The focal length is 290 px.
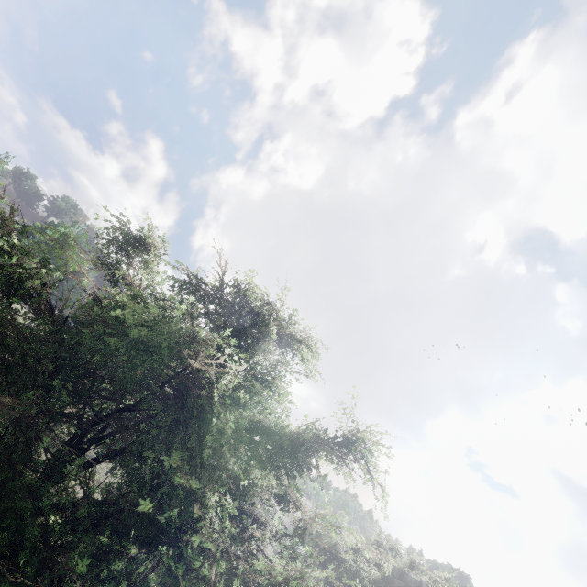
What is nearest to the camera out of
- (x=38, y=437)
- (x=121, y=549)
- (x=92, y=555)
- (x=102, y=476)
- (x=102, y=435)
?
(x=38, y=437)

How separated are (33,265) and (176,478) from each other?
3002mm

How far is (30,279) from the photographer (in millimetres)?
3699

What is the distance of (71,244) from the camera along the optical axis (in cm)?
397

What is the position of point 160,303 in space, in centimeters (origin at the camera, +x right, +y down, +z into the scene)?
(-198, 14, 439)

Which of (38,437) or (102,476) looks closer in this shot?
(38,437)

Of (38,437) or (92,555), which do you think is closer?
(38,437)

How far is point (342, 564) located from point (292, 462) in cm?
1899

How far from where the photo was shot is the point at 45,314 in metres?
4.33

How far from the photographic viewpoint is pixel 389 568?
15.3 metres

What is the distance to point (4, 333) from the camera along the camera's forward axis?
9.48 feet

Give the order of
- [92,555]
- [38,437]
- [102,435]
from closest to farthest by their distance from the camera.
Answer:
[38,437]
[92,555]
[102,435]

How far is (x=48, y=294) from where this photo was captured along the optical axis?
12.7 ft

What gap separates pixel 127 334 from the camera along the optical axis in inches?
120

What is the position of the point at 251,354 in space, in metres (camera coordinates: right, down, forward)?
(-0.62, 0.91, 4.39)

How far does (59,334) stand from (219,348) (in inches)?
84.7

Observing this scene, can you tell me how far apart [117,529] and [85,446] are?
127 cm

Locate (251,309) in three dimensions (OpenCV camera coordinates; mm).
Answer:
(-566, 218, 3982)

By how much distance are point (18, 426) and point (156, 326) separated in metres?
1.46

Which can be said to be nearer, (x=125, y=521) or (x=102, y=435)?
(x=125, y=521)

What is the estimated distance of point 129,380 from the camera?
3.08 metres

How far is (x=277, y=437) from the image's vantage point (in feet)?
11.7

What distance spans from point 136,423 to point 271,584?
265 cm
